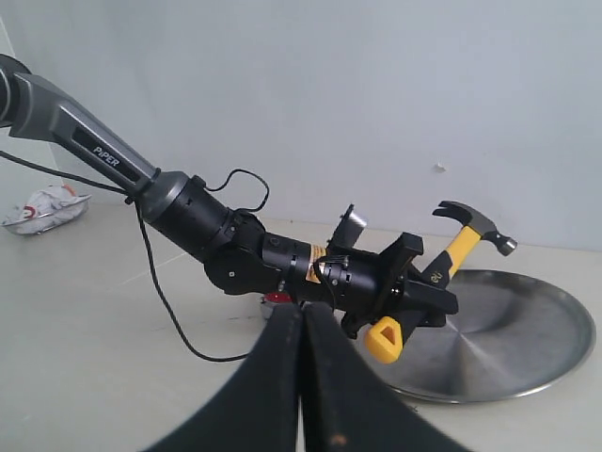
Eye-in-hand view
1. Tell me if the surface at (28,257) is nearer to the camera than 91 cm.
No.
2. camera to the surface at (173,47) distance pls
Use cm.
107.5 cm.
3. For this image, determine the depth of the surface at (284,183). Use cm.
103.1 cm.
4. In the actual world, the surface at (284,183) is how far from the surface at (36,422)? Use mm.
633 mm.
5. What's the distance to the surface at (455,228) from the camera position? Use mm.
795 mm.
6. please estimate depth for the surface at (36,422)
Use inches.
21.8 in.
